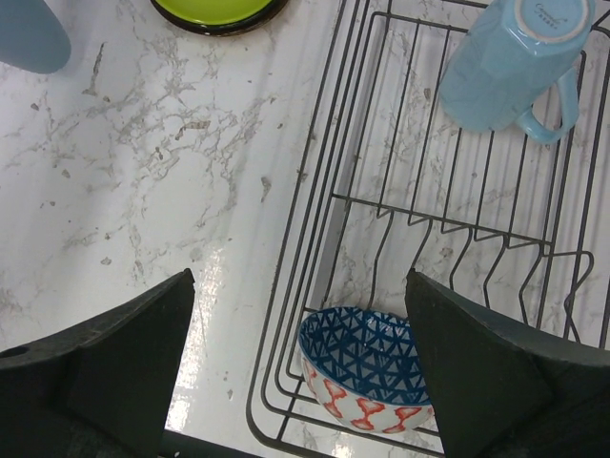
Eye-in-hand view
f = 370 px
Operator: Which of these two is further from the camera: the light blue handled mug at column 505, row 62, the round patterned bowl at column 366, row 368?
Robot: The round patterned bowl lies farther out.
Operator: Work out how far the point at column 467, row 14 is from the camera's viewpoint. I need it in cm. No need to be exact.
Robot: It's roughly 39 centimetres from the lens.
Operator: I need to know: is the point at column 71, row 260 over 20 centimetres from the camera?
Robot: Yes
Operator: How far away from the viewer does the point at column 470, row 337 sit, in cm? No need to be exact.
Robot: Its depth is about 9 centimetres.
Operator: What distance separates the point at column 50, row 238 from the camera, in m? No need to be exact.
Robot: It's about 0.38 metres away.
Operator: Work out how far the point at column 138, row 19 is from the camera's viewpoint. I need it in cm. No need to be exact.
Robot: The depth is 41 centimetres.
